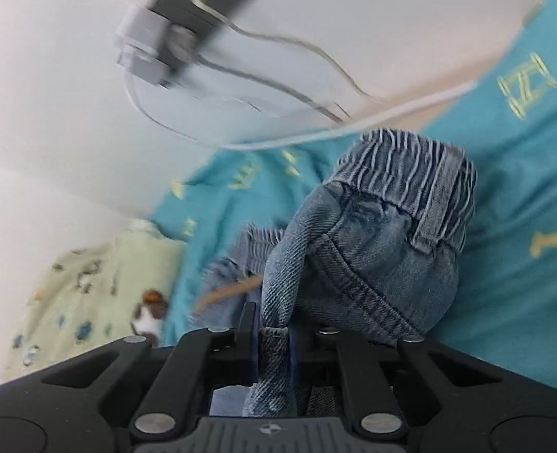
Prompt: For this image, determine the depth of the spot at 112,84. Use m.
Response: It's roughly 0.532 meters from the lens.

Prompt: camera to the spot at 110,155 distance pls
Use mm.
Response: Around 818 millimeters.

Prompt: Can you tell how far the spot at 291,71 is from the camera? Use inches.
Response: It's roughly 17.2 inches from the lens.

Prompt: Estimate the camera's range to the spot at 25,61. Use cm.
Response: Around 49.0 centimeters.

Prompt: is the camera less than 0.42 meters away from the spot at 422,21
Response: yes

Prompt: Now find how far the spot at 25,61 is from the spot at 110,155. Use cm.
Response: approx 34.6 centimeters

